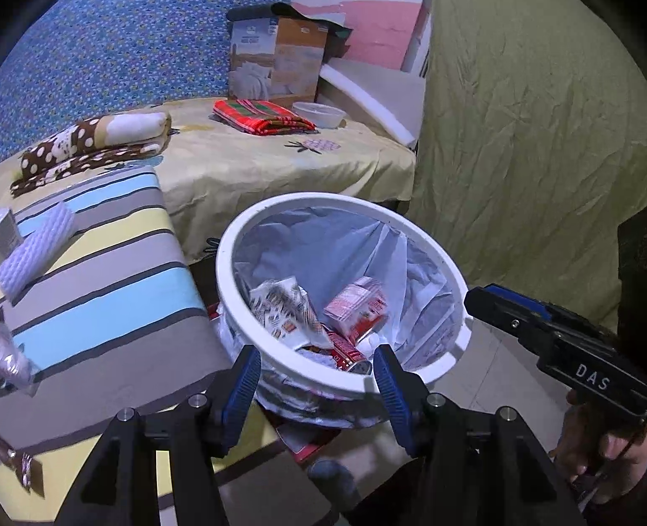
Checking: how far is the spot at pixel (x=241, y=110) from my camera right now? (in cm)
The depth is 76.9 centimeters.

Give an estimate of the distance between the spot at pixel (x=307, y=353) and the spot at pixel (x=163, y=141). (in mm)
Best guess: 637 millimeters.

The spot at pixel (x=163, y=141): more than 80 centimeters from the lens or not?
No

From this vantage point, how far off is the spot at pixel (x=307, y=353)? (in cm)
Estimated at 26.0 centimeters.

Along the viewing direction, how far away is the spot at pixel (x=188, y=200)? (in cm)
Around 45.4 centimeters.

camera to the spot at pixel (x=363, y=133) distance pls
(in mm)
It's 981 millimeters away.

